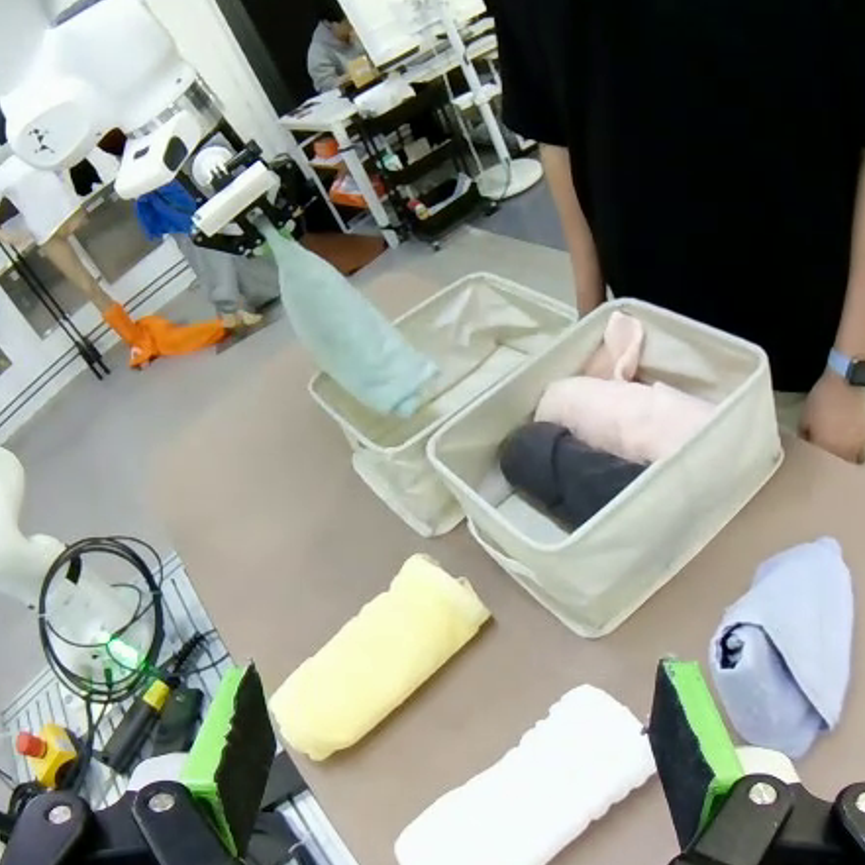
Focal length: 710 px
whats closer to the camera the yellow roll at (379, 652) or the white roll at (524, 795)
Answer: white roll
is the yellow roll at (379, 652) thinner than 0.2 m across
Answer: Yes.
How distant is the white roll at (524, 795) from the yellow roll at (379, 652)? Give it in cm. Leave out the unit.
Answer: 20
